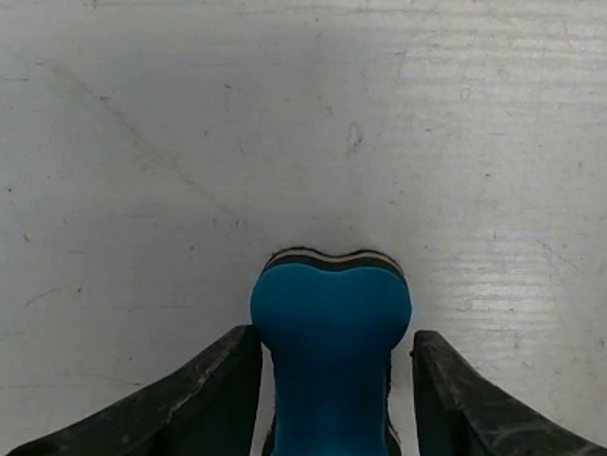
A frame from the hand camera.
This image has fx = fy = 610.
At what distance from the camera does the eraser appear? ~14.4 centimeters
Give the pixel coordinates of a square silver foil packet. Not visible
